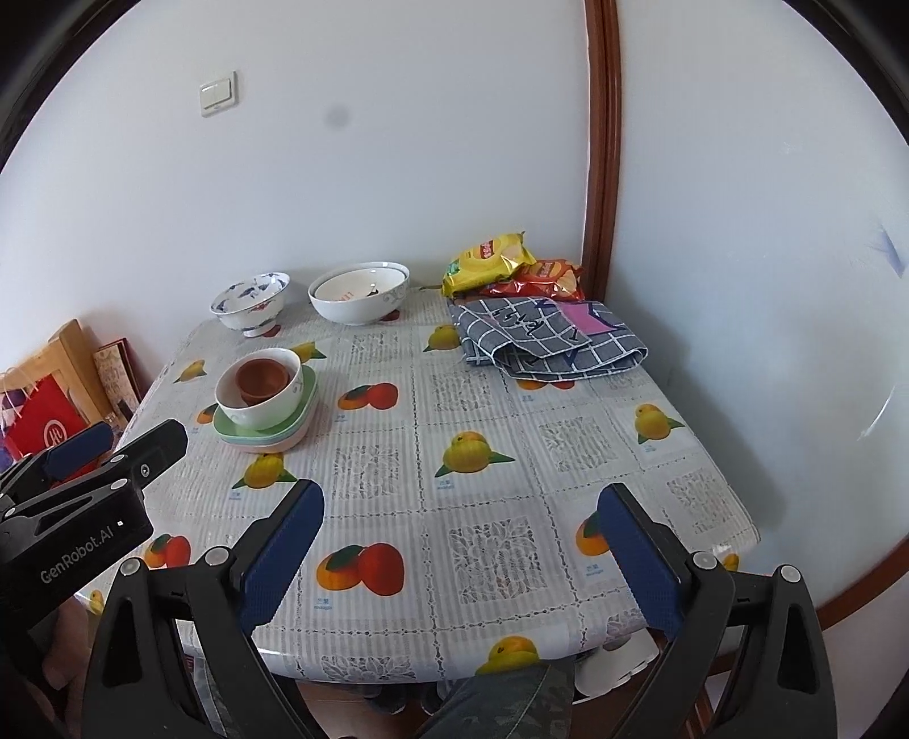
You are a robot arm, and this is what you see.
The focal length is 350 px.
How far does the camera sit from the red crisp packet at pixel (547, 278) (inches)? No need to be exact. 25 inches
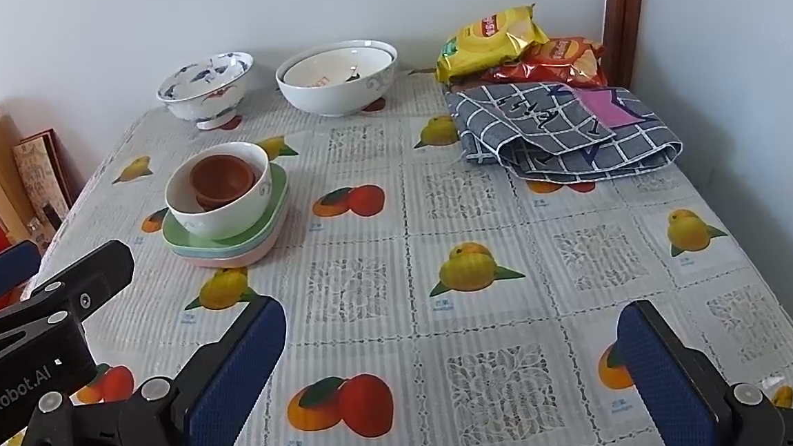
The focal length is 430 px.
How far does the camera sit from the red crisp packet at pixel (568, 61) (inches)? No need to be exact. 25 inches
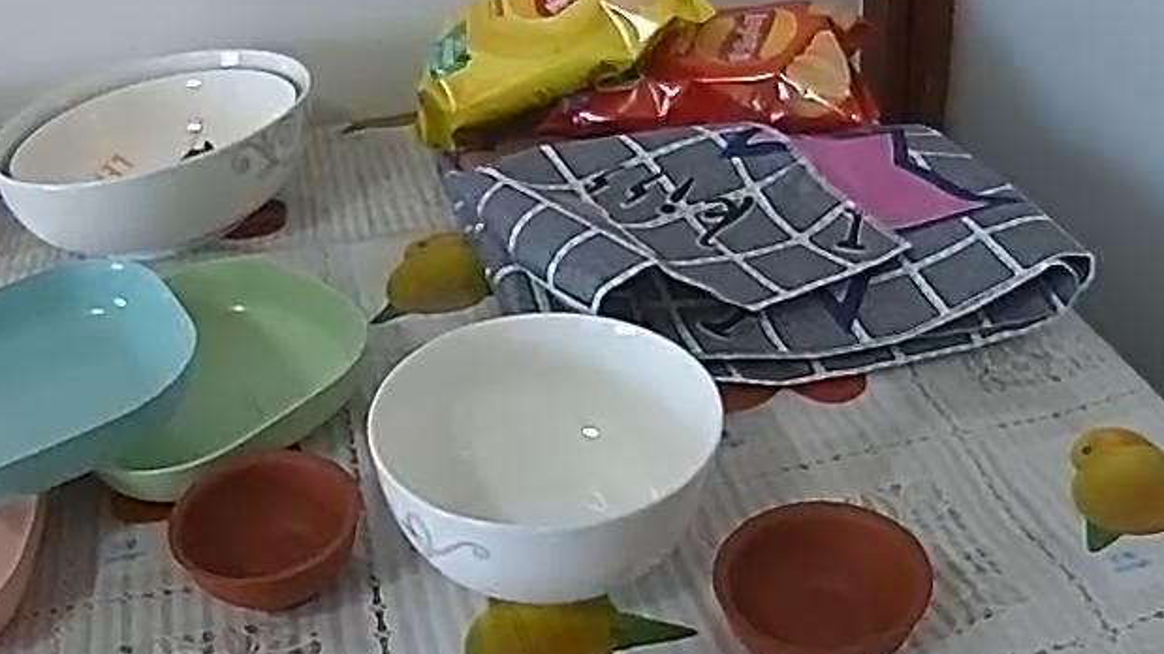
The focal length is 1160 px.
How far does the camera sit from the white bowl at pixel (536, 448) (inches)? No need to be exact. 17 inches
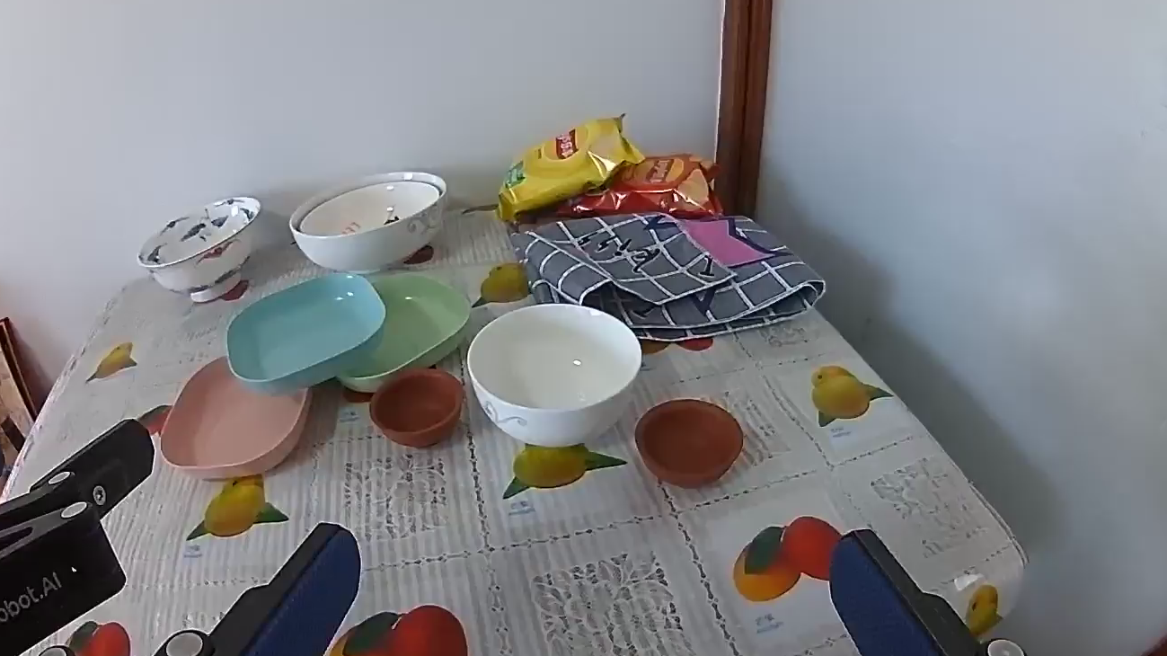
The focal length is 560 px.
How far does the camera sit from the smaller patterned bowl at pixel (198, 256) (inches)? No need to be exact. 20 inches
